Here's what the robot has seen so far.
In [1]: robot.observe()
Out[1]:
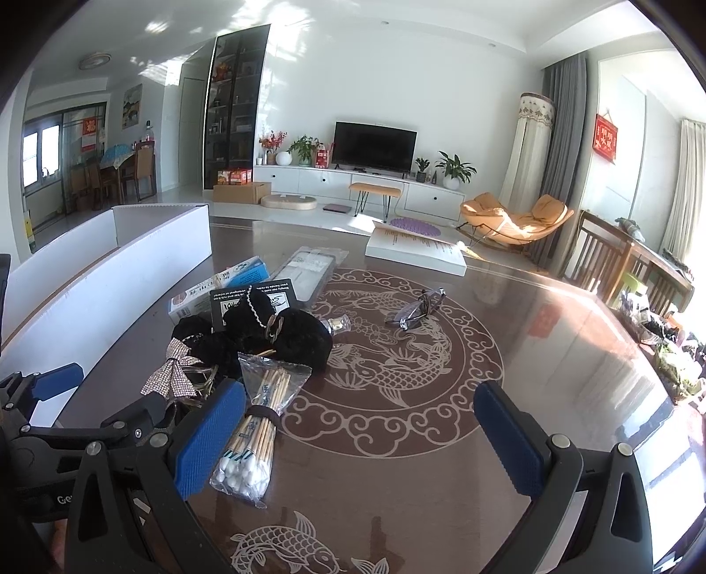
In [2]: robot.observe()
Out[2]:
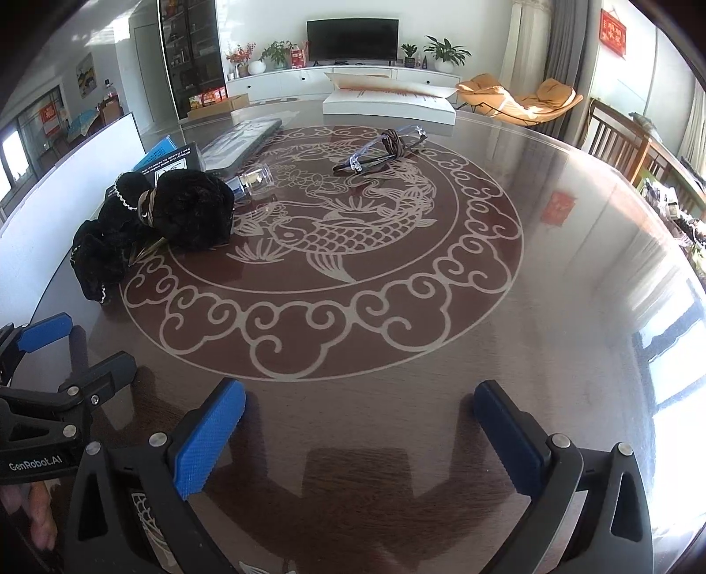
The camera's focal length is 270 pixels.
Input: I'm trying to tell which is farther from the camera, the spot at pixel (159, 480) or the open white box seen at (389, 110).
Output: I think the open white box seen at (389, 110).
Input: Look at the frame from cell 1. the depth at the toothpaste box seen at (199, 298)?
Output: Around 28.7 cm.
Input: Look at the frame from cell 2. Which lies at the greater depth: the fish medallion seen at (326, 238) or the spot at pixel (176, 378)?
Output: My answer is the fish medallion seen at (326, 238).
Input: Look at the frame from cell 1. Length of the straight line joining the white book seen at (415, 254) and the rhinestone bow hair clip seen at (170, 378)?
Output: Straight line: 45.3 cm.
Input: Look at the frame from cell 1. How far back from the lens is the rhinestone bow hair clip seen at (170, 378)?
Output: 17.0 cm or so.
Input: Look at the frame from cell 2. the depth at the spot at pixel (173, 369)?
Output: About 11.5 cm from the camera.
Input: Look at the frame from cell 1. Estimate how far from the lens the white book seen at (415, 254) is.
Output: Close to 51.1 cm.
